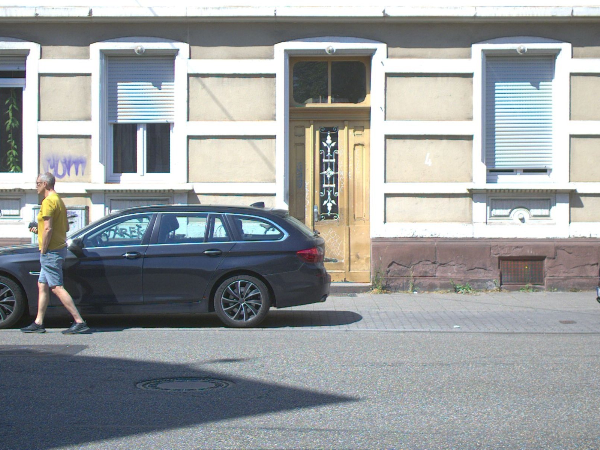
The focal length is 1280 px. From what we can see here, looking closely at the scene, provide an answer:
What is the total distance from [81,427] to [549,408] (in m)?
3.27

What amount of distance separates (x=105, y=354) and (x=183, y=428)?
432 cm

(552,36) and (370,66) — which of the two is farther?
(370,66)

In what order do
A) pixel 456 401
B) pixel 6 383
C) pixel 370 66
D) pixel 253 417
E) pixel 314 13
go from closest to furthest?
pixel 253 417 → pixel 456 401 → pixel 6 383 → pixel 314 13 → pixel 370 66

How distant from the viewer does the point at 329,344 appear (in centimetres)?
1358

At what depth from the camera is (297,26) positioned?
20.2m

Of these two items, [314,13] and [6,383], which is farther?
[314,13]

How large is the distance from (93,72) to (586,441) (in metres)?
13.8

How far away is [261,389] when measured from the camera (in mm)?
10019

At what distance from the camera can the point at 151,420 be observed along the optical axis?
339 inches

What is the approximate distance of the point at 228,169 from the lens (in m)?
20.2

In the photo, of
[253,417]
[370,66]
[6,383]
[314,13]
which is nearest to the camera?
[253,417]

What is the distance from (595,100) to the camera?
66.3 feet

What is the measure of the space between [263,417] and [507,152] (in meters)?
12.4

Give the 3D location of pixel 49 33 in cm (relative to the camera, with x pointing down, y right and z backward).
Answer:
(-301, -395, -2021)

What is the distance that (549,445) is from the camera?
25.9 ft

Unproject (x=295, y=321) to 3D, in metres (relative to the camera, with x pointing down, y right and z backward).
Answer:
(1.21, -0.06, -16.22)

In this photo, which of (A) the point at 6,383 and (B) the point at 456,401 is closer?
(B) the point at 456,401

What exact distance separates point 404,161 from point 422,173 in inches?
13.5

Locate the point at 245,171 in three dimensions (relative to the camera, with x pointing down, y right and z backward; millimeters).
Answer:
(-833, -854, -20240)

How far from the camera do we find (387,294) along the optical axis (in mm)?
19784

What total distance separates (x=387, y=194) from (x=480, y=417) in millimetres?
11550

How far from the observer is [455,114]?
2023 centimetres
